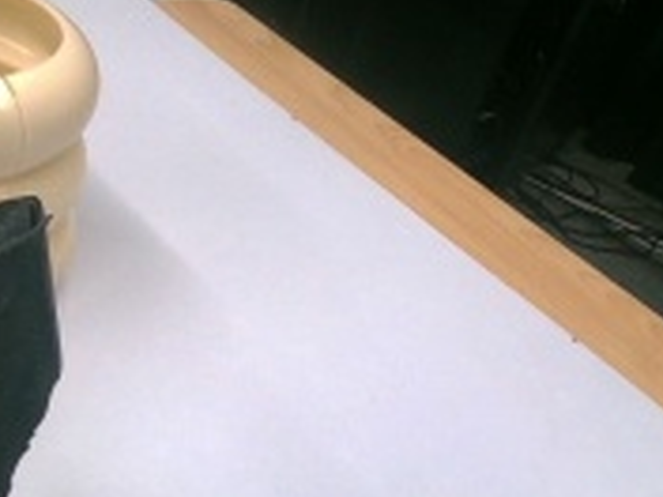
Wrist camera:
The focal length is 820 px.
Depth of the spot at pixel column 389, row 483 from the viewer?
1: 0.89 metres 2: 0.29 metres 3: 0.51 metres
2
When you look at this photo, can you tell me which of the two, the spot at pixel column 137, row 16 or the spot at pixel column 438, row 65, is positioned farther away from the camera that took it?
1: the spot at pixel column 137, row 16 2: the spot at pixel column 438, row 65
2
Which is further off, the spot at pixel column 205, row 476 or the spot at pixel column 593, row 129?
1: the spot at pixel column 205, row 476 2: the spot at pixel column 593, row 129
2
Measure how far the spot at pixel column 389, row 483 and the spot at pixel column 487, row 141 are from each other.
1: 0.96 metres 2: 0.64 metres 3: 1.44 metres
3
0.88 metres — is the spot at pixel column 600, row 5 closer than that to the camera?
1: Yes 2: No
2
